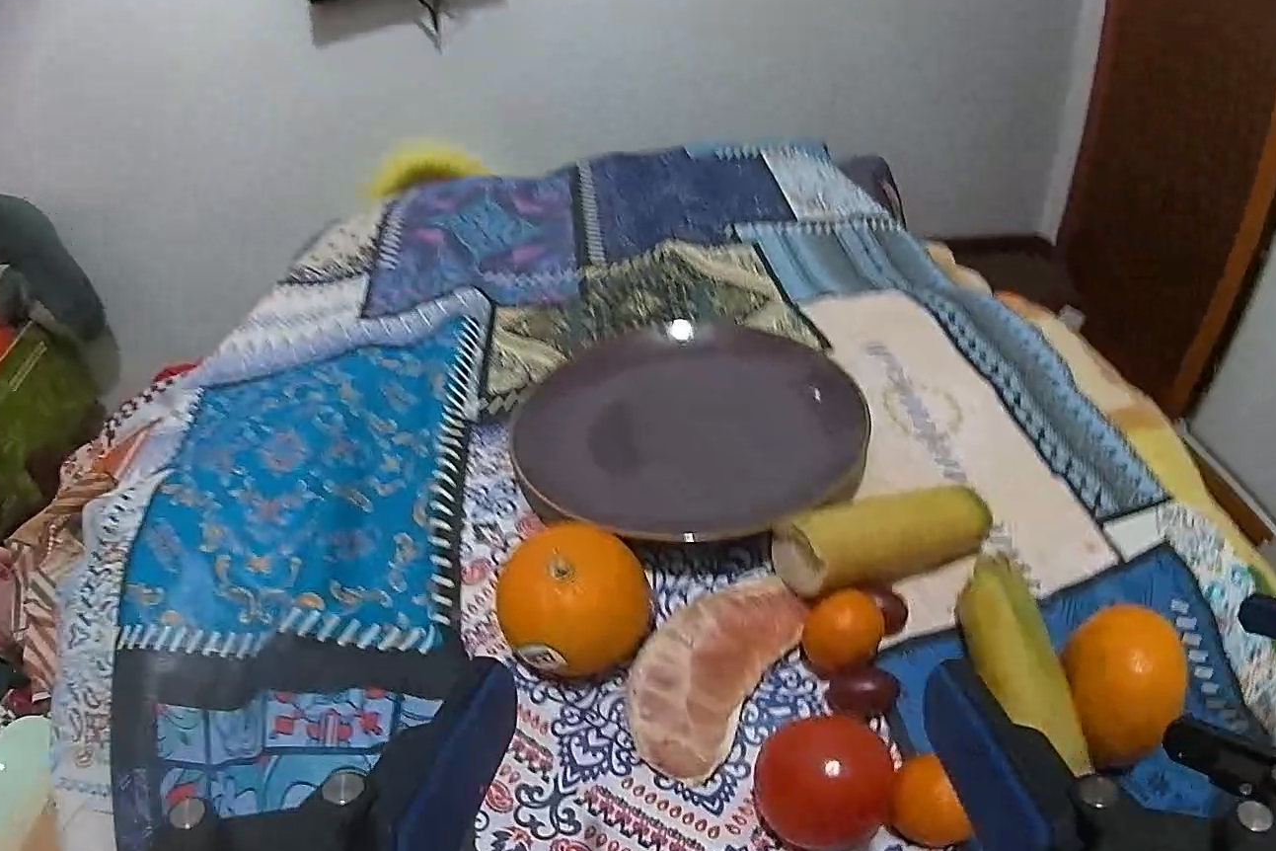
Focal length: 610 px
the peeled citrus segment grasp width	4.3 cm
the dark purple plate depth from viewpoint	33.4 cm
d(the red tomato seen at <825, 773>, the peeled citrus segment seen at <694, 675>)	6.7 cm
